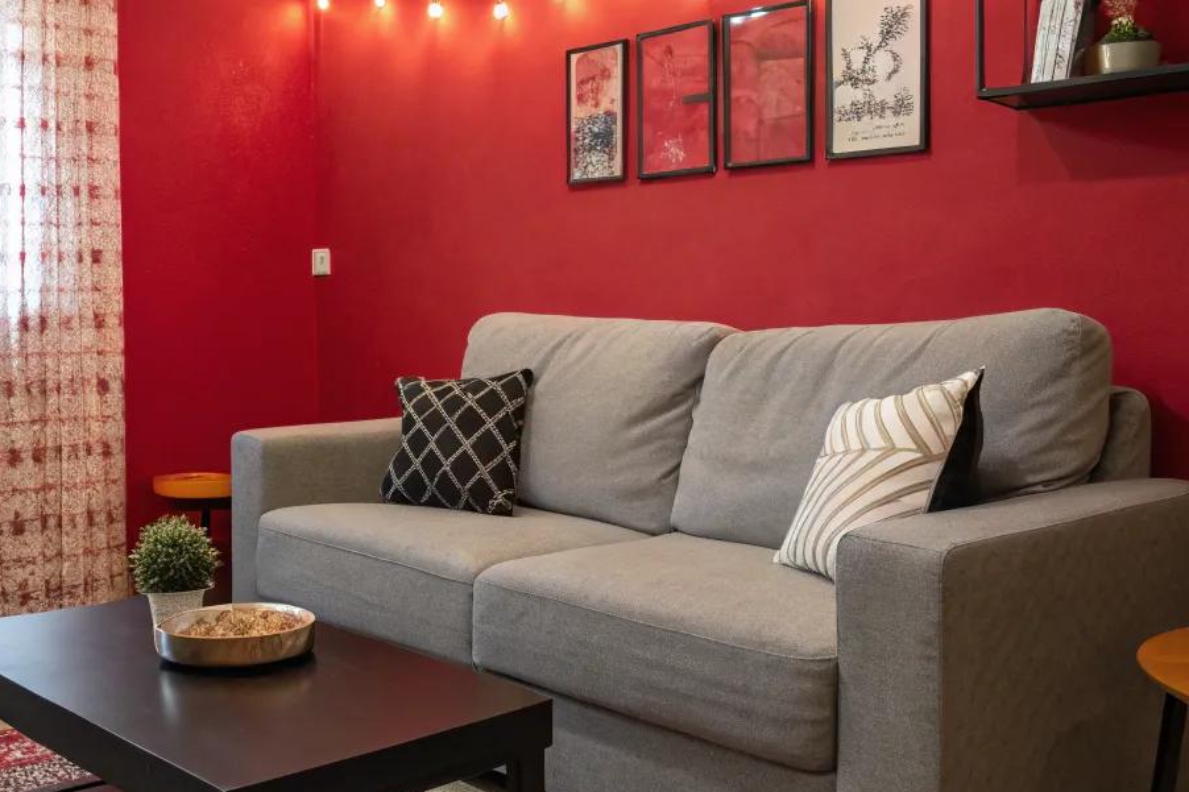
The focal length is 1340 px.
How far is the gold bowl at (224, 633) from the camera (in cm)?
206.2
